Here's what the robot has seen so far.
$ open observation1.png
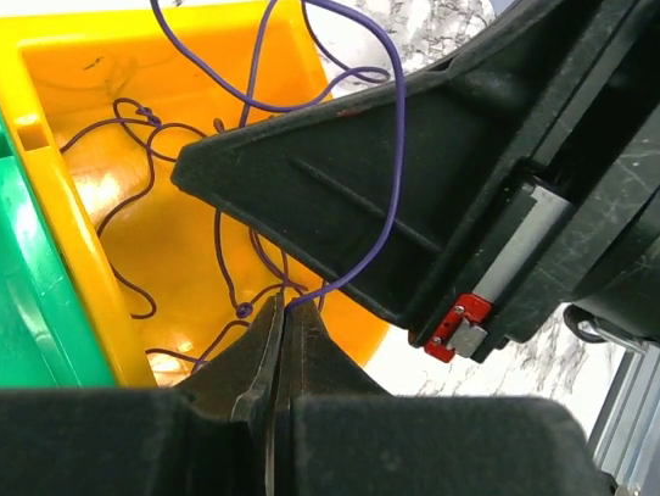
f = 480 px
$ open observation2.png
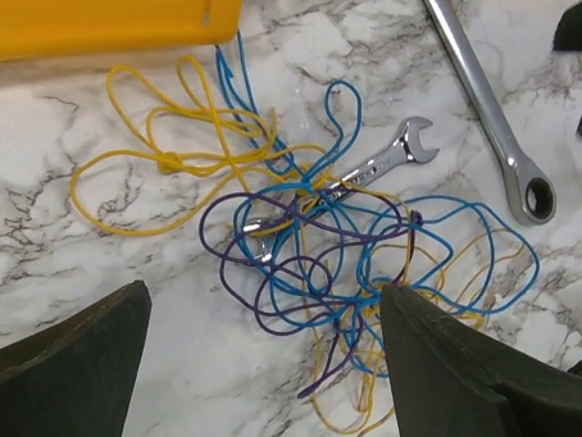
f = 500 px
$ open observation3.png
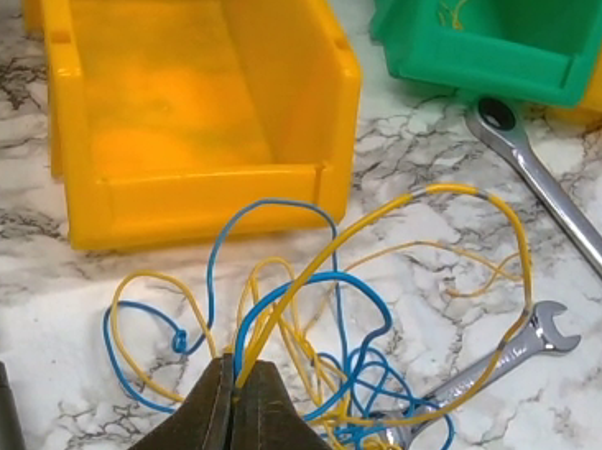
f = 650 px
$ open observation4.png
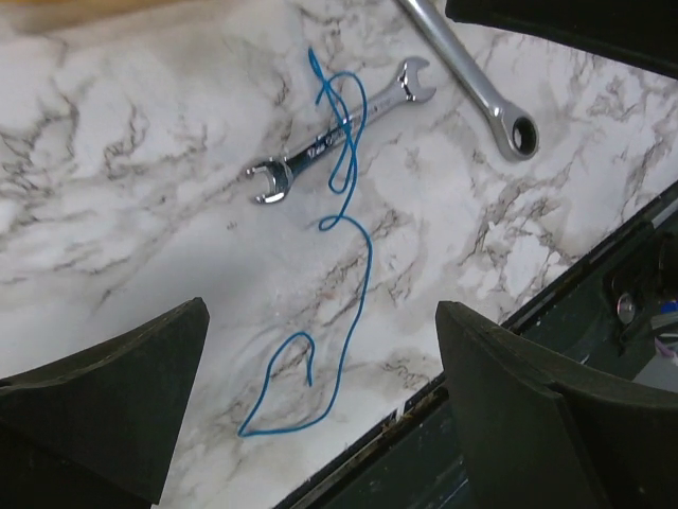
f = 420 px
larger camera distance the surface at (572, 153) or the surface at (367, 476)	surface at (572, 153)
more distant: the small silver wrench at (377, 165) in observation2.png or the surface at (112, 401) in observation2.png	small silver wrench at (377, 165) in observation2.png
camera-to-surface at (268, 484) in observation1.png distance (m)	0.06
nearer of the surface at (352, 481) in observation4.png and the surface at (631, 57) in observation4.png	surface at (631, 57) in observation4.png
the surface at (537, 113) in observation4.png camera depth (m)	0.33
